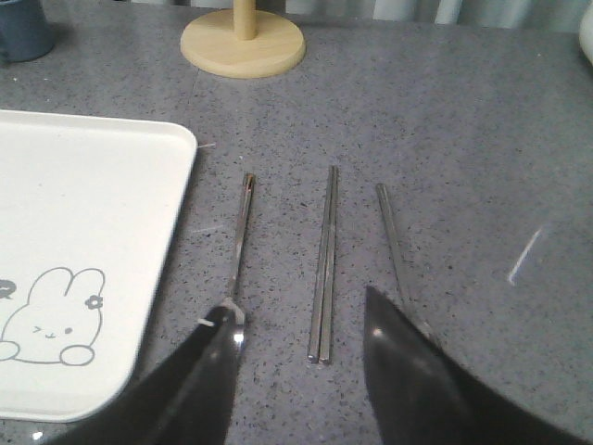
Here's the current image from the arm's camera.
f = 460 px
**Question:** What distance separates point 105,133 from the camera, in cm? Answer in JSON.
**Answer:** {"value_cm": 42.8}

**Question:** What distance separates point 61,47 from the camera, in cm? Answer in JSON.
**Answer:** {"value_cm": 53.0}

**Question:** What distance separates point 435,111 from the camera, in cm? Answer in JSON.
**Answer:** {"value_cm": 48.5}

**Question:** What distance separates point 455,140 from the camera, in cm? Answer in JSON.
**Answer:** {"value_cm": 45.4}

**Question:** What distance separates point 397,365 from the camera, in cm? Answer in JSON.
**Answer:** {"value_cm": 8.7}

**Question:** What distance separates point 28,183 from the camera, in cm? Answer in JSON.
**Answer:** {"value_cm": 38.1}

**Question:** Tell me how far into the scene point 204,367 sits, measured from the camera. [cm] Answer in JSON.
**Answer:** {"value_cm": 8.4}

